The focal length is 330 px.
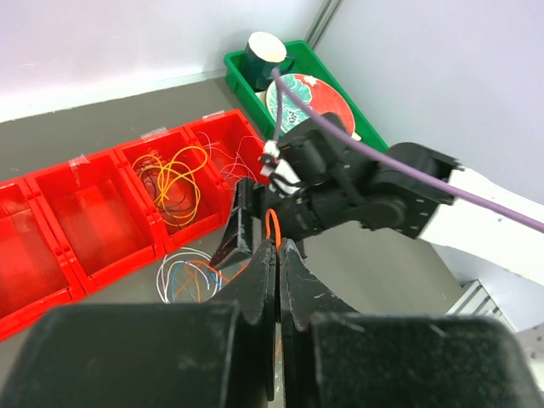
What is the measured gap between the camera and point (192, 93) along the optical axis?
28.21 inches

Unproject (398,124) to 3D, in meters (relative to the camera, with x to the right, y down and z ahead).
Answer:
(0.293, -0.192, 0.794)

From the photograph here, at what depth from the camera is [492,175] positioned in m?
0.674

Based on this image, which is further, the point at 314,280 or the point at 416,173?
the point at 416,173

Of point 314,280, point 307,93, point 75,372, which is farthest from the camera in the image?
point 307,93

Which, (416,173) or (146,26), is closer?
(416,173)

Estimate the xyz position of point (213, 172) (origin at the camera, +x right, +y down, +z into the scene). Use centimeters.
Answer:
(-10.5, -5.3, 55.9)

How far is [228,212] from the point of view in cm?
57.3

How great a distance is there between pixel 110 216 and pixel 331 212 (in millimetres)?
379

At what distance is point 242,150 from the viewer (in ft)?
2.168

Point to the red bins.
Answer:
(50, 263)

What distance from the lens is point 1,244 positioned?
0.470 m

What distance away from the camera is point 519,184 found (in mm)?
643

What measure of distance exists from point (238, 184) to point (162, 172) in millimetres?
189

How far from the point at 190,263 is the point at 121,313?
0.548 m

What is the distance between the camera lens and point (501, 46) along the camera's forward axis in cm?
58.6

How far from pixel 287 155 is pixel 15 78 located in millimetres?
499

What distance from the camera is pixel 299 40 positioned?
0.836 metres

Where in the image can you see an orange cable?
(272, 223)
